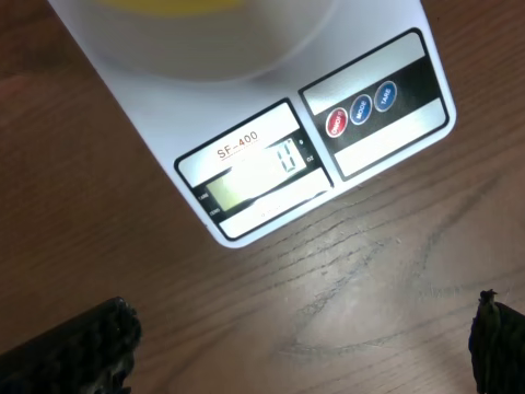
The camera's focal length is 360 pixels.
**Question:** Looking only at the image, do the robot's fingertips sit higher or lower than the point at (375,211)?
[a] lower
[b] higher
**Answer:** a

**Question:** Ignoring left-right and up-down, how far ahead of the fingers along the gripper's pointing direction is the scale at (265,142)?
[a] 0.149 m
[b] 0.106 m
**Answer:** b

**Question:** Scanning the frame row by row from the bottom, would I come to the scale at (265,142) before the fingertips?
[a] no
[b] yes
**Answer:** a

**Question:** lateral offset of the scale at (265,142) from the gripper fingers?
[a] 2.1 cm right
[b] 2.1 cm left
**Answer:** b

